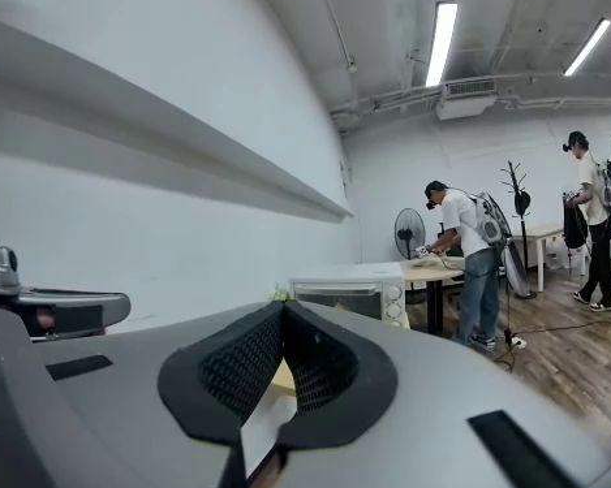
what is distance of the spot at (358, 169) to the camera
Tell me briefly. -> Roughly 11.0 feet from the viewpoint.
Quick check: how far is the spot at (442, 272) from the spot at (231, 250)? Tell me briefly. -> Best guess: 5.4 feet.
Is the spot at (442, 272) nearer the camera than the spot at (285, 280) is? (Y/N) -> N
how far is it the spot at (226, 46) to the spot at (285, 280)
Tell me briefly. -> 3.8 feet
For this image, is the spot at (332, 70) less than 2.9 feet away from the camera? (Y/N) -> N
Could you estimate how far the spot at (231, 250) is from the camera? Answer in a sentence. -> I'd say 2.4 feet.
